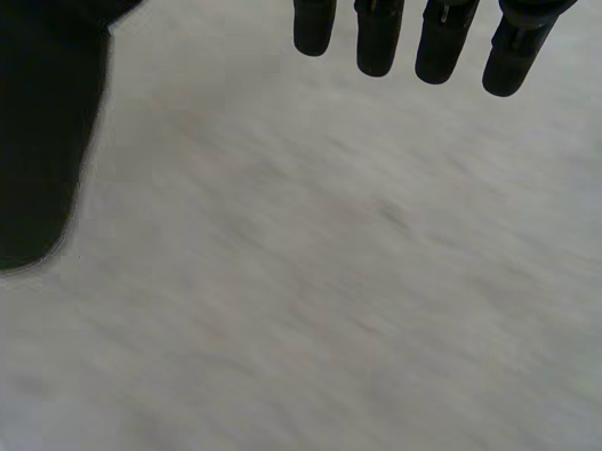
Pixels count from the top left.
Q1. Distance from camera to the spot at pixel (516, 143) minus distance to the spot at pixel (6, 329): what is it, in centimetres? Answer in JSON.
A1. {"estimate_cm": 9.9}

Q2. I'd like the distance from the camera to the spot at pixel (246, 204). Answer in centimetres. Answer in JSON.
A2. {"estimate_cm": 60.1}

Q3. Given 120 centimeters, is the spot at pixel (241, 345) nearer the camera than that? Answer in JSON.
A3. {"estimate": true}

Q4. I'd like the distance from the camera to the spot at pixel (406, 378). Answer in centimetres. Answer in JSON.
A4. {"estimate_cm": 56.1}

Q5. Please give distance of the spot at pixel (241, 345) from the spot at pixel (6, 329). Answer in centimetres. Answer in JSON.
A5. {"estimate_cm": 29.3}

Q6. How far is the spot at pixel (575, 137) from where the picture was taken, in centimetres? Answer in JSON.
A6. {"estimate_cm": 65.3}

